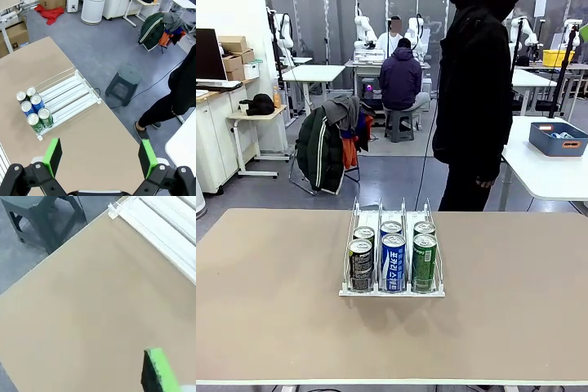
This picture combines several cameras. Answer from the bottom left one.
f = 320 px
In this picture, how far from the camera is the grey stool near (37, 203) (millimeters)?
1397 millimeters

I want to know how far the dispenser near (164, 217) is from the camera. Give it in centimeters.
73.1 centimeters

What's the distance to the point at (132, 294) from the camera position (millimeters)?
683 millimeters

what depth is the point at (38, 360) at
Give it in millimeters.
668 millimeters

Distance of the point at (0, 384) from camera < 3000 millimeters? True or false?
true

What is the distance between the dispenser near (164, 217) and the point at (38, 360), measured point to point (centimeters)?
44.3 centimeters

